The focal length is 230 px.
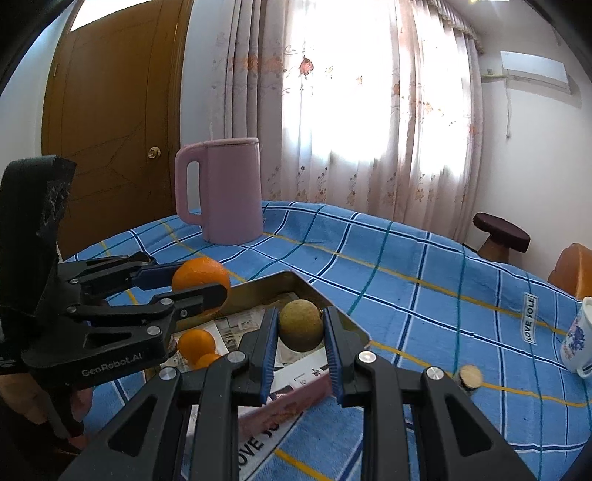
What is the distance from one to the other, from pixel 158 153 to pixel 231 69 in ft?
1.689

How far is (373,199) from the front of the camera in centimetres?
136.8

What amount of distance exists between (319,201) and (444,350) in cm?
109.1

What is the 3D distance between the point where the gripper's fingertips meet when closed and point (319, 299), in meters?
0.125

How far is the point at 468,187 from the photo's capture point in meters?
1.720

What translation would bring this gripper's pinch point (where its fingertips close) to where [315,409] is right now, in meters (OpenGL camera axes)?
(0.014, -0.102, -0.040)

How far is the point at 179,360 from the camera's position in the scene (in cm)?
20.1

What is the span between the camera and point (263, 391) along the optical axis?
0.223ft

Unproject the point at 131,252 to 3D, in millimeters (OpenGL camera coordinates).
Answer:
(-349, 5, -382)

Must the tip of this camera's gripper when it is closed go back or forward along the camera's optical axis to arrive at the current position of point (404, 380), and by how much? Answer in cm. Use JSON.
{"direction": "back", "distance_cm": 6.3}

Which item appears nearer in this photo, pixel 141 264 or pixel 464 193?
pixel 141 264

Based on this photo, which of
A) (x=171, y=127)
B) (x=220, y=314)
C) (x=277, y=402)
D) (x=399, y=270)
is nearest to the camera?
(x=277, y=402)

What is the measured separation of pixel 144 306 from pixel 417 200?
1750 millimetres

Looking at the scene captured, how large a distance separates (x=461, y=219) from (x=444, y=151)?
0.778 m

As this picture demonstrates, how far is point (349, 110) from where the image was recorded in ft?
3.400

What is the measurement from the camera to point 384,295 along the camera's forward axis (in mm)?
314

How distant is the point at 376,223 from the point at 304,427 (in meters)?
0.370

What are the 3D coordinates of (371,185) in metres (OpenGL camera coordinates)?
(0.460, 0.438, -1.333)

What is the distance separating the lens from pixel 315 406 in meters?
0.172

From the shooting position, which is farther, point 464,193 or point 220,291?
point 464,193

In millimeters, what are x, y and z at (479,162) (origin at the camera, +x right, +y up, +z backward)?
(1783, 907, -1563)

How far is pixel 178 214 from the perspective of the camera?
40.2 cm

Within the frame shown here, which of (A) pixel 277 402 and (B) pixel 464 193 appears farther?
(B) pixel 464 193

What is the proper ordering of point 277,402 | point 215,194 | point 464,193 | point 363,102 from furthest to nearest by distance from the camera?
point 464,193 > point 363,102 > point 215,194 > point 277,402

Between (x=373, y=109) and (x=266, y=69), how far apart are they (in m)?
0.641

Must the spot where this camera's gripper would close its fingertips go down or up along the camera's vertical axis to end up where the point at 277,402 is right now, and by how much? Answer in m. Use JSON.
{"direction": "down", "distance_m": 0.067}

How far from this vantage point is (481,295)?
0.278 metres
